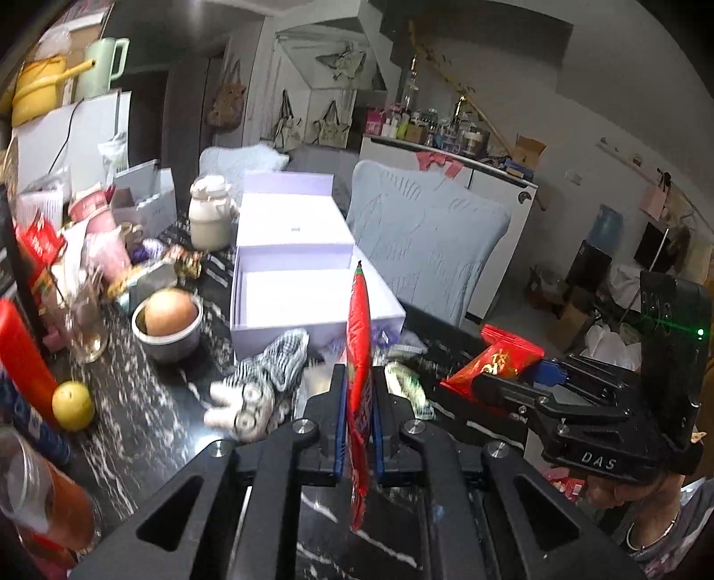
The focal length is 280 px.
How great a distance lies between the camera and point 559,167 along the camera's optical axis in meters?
1.754

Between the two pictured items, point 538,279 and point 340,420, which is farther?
point 538,279

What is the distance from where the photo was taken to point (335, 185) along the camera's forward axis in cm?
218.4

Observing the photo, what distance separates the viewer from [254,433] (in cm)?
20.2

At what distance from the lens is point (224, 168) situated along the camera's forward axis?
745mm

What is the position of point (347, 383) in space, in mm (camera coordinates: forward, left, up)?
(102, 3, -31)

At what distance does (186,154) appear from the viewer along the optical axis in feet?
8.233

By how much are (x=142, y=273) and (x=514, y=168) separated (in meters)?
1.681

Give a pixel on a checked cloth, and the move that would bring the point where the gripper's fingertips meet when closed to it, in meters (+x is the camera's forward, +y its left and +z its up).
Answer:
[259, 388], offset (0.096, 0.086, -0.043)

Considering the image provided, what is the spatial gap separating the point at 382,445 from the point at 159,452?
261 mm

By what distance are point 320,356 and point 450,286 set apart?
1.462 feet

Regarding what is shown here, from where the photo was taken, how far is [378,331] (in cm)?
35.0

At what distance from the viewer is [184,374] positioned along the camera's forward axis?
0.280 m

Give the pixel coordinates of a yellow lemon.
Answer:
(74, 406)

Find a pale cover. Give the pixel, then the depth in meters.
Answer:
[424,241], 0.688 meters

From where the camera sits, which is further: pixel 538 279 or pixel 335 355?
pixel 538 279

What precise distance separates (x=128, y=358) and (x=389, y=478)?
377mm

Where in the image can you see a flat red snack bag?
(359,339)

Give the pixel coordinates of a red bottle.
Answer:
(22, 357)

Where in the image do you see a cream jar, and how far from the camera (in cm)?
(208, 219), 47.6 cm

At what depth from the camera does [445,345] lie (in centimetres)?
41.1

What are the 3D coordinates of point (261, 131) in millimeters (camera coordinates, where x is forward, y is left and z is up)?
(1713, 719, 1299)

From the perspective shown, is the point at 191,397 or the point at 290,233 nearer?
the point at 191,397
